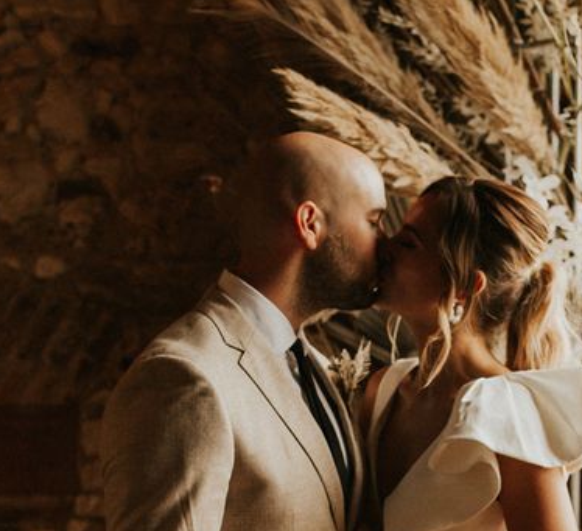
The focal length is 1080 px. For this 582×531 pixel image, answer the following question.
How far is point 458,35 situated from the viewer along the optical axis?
194 cm

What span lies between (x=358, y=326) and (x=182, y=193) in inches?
34.5

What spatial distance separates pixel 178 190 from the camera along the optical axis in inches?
119

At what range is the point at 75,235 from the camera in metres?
3.00

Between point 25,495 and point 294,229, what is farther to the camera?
point 25,495

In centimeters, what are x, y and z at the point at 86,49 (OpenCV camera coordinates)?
(-55, -58, 301)

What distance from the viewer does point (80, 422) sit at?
9.73ft

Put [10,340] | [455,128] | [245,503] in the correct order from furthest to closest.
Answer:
1. [10,340]
2. [455,128]
3. [245,503]

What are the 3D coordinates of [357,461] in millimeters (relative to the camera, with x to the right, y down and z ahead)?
(98, 292, 1593)

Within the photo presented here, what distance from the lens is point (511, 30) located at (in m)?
2.60

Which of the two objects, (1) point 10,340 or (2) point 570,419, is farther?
(1) point 10,340

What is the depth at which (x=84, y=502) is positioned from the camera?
298 centimetres

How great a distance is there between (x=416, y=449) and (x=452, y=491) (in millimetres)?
161

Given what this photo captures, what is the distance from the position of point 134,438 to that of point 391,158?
2.55 ft

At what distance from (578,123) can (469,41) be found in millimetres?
247

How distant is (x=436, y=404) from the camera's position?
1.63 meters

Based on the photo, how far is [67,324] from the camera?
9.65 feet

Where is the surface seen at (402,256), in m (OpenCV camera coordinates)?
(0.17, -0.01, 1.62)

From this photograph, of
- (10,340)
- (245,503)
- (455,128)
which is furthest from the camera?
(10,340)

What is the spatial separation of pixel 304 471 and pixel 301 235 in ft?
1.09

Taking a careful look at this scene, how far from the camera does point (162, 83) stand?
119 inches

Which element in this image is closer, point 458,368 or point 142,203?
point 458,368

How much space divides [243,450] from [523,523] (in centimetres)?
39
